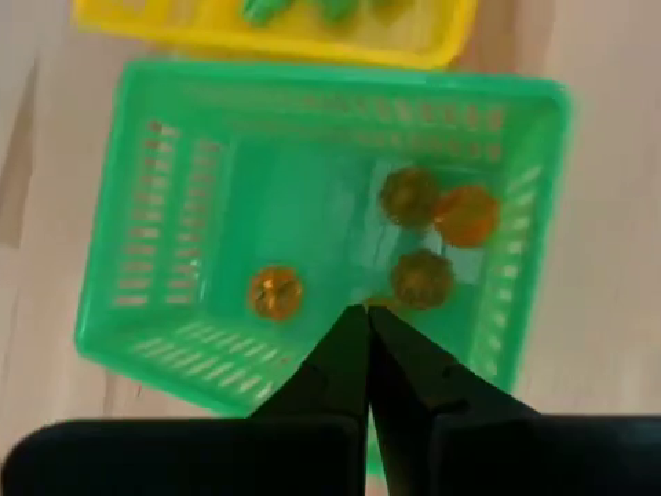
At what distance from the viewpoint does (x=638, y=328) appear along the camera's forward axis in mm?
151

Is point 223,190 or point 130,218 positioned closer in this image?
point 130,218

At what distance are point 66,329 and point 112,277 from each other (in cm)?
10.4

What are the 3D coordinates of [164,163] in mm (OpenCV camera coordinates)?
(-69, -35, 185)

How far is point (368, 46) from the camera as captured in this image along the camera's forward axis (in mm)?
186

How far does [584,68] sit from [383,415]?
145 millimetres

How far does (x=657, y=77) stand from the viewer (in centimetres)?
14.9

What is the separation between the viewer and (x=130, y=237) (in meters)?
0.179

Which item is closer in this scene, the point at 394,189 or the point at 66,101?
the point at 394,189

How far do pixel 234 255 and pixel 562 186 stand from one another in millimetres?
139

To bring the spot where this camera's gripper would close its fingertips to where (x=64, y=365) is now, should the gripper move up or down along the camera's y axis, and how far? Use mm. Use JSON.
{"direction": "down", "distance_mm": 49}

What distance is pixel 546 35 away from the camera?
163mm

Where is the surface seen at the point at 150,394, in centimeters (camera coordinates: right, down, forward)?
(-9.2, 7.5, 22.7)

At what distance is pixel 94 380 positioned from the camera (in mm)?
242

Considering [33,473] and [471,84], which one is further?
[471,84]

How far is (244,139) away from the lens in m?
0.206

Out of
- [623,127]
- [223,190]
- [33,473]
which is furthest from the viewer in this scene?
[223,190]

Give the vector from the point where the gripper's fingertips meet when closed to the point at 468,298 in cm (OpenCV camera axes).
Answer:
(4.2, 0.1, 5.8)

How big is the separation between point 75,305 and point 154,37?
160 mm

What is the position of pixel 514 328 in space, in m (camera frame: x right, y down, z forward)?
(0.049, 0.021, 0.118)

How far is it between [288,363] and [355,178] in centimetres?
8.0

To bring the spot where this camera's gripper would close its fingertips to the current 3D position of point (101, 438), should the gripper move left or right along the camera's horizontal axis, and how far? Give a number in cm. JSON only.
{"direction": "left", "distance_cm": 2.8}

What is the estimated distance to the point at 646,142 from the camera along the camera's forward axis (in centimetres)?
15.1

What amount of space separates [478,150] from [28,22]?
281 millimetres

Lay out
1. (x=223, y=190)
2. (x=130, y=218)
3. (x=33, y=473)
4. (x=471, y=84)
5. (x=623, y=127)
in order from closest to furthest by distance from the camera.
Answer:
(x=33, y=473)
(x=471, y=84)
(x=623, y=127)
(x=130, y=218)
(x=223, y=190)

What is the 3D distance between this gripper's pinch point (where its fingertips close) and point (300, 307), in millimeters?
88

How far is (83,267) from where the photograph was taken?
0.247 metres
